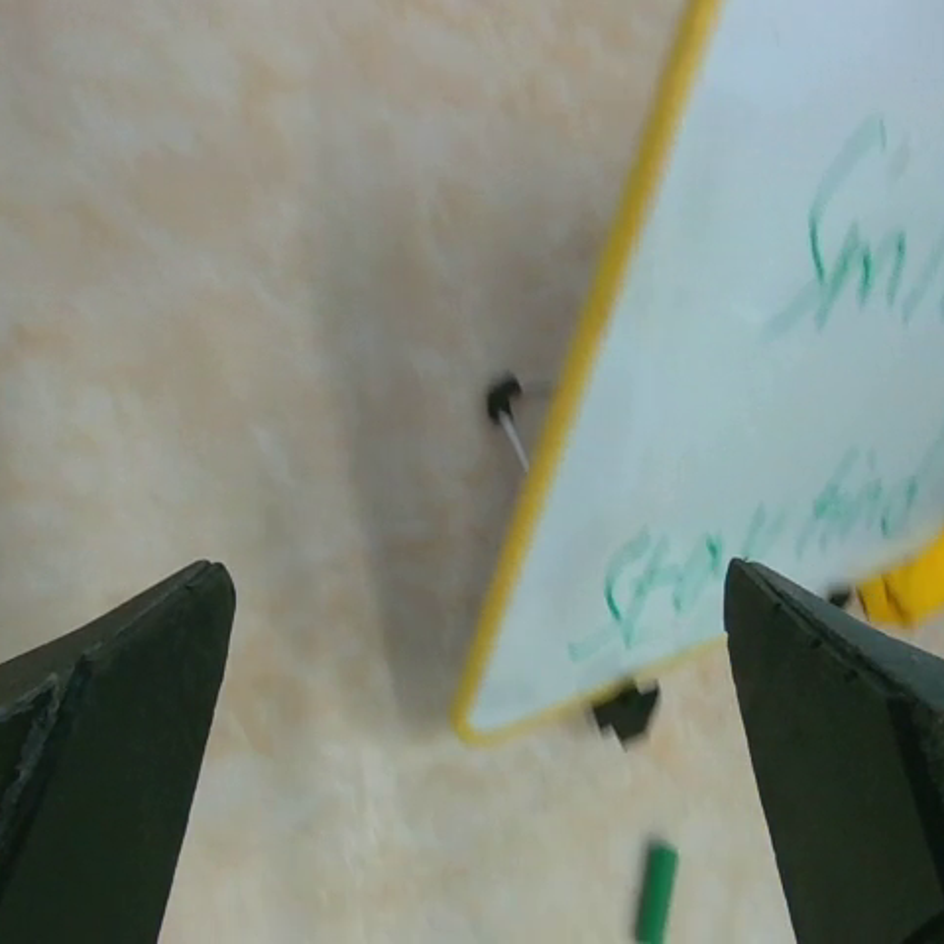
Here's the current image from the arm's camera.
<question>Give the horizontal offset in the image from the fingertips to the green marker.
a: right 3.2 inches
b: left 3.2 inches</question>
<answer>a</answer>
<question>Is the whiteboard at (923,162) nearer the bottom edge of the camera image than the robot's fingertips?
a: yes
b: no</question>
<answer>b</answer>
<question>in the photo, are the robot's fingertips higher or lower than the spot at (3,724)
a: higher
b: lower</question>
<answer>a</answer>
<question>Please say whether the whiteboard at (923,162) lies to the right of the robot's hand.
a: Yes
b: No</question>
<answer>a</answer>
